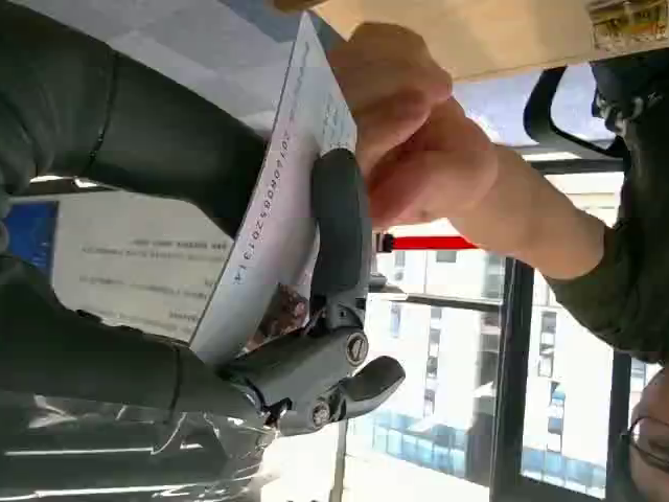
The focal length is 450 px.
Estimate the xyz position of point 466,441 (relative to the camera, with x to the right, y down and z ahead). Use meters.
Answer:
(0.905, 1.311, 3.104)

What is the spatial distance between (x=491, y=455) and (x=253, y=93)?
2.716 metres

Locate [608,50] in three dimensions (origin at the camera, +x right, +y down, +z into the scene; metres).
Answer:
(0.268, -0.196, 0.446)

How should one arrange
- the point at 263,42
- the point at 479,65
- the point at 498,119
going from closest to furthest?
the point at 479,65 → the point at 263,42 → the point at 498,119

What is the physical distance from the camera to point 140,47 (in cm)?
206.1

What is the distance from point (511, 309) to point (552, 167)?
1068mm

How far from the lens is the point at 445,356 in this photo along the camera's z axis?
3277 mm

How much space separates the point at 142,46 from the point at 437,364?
2.712 metres

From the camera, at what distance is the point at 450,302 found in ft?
10.889

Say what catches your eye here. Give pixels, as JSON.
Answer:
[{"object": "white printed card", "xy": [280, 208]}]

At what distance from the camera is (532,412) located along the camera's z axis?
9.557 ft

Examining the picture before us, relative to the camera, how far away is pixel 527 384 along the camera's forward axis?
2951 mm

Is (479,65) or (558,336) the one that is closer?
(479,65)

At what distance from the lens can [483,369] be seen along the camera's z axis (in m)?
3.123

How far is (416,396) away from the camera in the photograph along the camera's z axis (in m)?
3.344

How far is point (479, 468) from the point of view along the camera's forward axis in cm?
303.8

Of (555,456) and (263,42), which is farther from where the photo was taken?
(555,456)

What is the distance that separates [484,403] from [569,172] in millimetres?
1705
